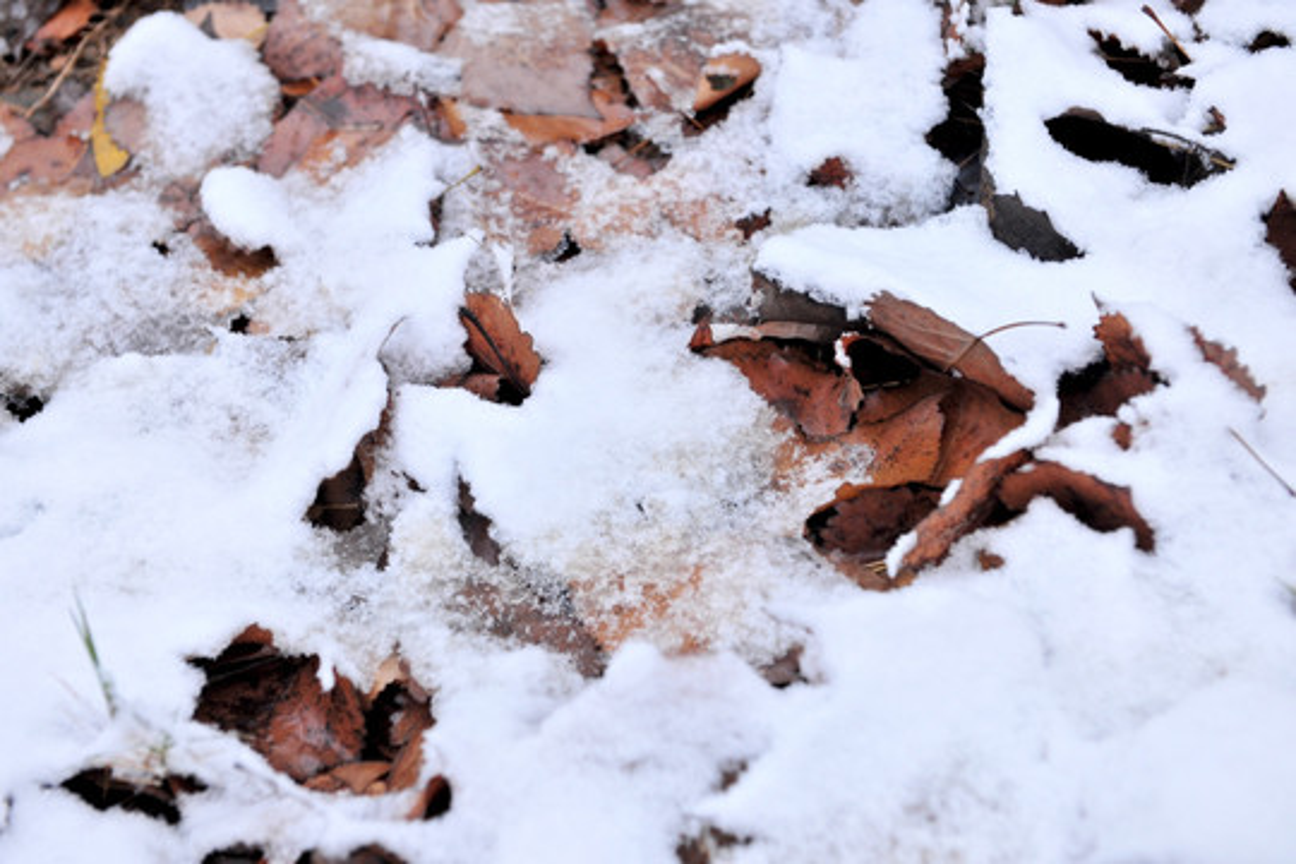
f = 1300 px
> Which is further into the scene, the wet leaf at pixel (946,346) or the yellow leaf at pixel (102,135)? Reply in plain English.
In terms of distance to the camera, between the wet leaf at pixel (946,346) and the yellow leaf at pixel (102,135) the larger belongs to the yellow leaf.
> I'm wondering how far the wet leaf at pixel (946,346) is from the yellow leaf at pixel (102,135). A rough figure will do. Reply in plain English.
Measured point to point, the yellow leaf at pixel (102,135) and the wet leaf at pixel (946,346) are 42 cm apart.
